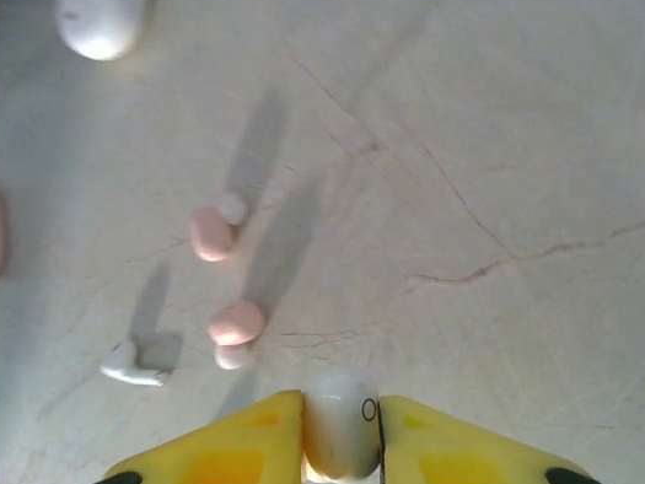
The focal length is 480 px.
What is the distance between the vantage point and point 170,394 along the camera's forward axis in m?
0.208

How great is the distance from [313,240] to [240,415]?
9.7 cm

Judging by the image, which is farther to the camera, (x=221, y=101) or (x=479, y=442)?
(x=221, y=101)

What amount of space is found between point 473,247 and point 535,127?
0.039 m

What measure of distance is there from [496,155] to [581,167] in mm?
23

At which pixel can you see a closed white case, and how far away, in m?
(101,1), 0.212 m

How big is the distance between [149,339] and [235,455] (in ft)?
0.524

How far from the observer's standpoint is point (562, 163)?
0.432 ft

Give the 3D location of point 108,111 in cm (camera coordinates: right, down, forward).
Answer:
(-10.5, -6.4, 23.8)

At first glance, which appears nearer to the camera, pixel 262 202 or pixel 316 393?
pixel 316 393

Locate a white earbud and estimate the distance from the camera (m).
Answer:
(340, 423), 0.084 m

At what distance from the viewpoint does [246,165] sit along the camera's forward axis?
191 mm

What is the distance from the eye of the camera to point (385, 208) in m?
0.159

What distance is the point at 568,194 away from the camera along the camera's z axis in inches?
5.14

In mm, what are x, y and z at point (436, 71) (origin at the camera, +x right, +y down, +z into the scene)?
(36, -54, 151)

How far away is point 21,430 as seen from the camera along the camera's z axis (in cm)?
26.8

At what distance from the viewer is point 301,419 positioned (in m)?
0.080

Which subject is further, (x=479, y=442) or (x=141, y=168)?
(x=141, y=168)

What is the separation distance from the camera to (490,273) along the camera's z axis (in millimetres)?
141
